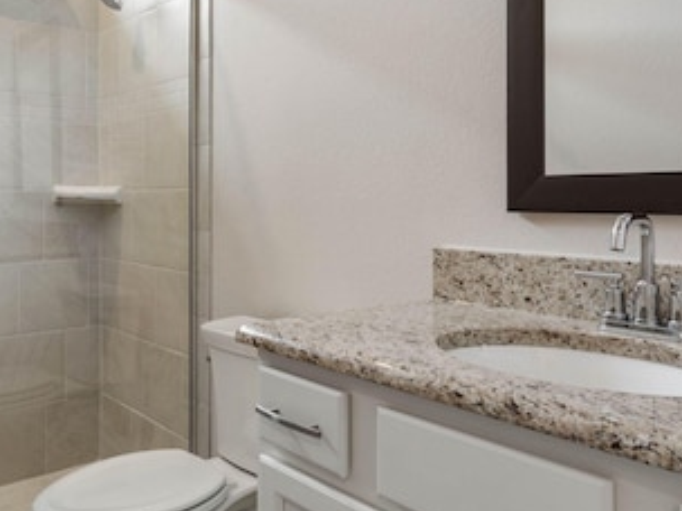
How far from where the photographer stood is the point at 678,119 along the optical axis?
1162 mm

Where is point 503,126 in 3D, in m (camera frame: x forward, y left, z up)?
(1.36, -0.31, 0.26)

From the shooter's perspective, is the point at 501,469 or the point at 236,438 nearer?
the point at 501,469

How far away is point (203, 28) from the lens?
209 cm

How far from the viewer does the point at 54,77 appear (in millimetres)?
1885

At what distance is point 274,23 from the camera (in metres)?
1.83

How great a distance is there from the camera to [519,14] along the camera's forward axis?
1.30 metres

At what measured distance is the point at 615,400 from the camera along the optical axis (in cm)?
76

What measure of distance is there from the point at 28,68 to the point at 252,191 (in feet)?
2.60

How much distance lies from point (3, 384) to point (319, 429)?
4.33 feet

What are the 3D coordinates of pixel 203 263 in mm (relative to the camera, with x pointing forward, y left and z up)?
(2144, 476, -25)

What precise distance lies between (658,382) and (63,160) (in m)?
1.67

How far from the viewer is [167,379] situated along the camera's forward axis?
2165 mm

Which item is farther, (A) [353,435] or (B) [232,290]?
(B) [232,290]

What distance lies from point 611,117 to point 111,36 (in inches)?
59.9

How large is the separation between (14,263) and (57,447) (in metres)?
0.62

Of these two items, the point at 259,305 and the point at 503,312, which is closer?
the point at 503,312

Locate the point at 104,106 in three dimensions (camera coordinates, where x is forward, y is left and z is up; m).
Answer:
(2.01, 0.79, 0.50)

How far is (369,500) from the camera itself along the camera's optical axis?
0.94 m

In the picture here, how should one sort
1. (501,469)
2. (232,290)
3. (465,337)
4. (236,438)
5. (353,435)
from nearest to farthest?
(501,469)
(353,435)
(465,337)
(236,438)
(232,290)

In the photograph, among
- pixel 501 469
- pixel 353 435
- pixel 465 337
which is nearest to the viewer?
pixel 501 469

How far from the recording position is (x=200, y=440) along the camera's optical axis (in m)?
2.20

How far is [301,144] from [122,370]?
1.01 metres
